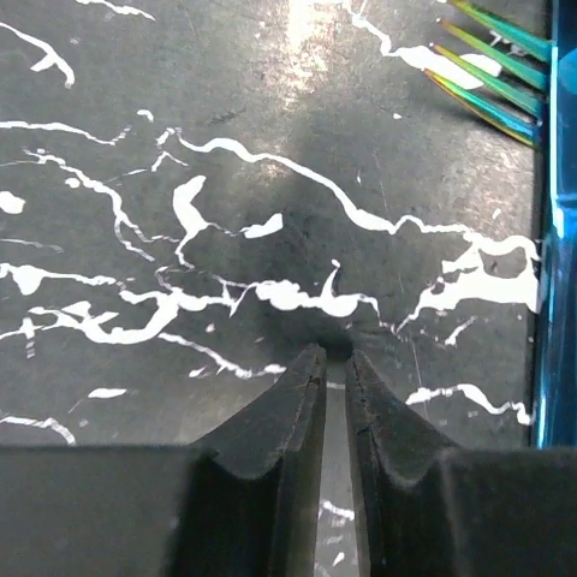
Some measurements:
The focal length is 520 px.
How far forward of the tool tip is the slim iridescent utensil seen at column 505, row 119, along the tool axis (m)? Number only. 0.039
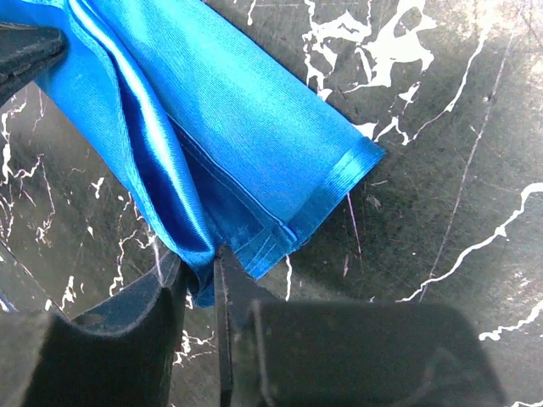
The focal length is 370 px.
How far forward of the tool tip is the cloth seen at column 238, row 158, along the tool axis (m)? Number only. 0.032
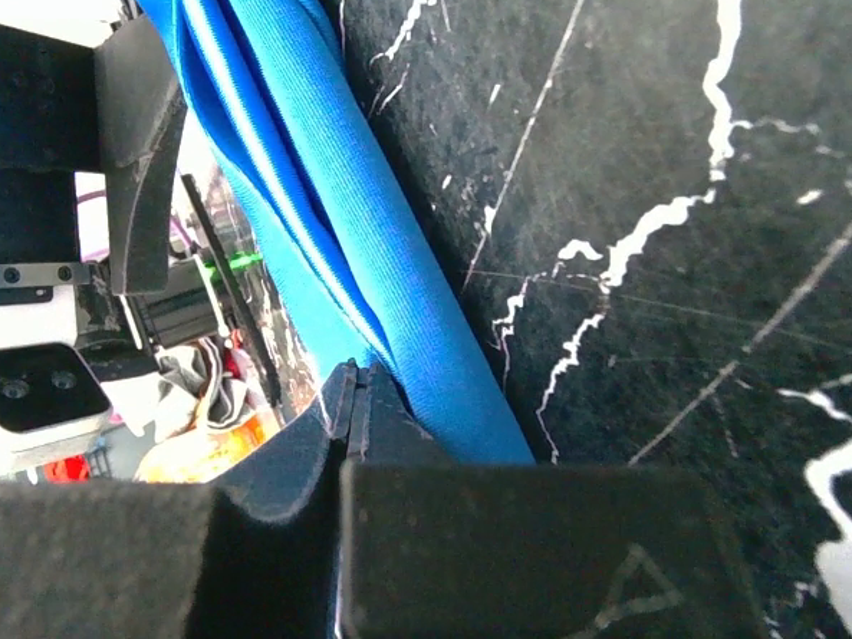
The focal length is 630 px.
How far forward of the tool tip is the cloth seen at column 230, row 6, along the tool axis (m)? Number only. 0.044
